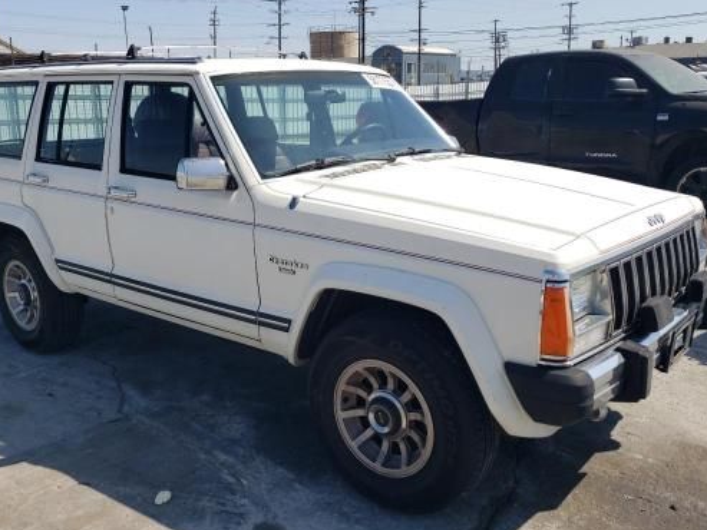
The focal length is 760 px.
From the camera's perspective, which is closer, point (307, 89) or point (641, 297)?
point (641, 297)

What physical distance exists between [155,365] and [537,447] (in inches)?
102

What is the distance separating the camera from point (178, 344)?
559cm

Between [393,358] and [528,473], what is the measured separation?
1.07 meters

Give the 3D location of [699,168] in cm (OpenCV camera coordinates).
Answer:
(378, -106, 848)

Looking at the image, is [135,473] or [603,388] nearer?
[603,388]

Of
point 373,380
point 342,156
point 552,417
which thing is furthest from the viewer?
point 342,156

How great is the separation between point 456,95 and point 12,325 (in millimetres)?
31847

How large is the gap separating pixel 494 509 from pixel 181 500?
56.1 inches

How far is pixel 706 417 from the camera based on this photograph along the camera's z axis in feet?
14.2

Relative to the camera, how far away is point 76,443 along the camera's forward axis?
13.4 feet

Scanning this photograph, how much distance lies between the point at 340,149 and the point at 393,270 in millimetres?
1198

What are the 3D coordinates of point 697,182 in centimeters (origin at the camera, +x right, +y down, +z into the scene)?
(381, -91, 857)

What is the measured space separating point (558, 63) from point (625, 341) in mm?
6664

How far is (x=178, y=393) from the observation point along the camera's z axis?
471 cm

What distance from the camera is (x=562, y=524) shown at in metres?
3.33

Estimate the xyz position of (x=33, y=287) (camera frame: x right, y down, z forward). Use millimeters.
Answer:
(-2237, 155, 5289)

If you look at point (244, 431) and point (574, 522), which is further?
point (244, 431)

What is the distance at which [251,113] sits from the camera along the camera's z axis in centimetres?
397

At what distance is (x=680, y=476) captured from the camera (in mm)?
3708

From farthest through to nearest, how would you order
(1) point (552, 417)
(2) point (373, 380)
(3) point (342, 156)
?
(3) point (342, 156) > (2) point (373, 380) > (1) point (552, 417)

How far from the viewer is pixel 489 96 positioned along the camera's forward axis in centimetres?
955

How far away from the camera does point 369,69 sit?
4.97 metres
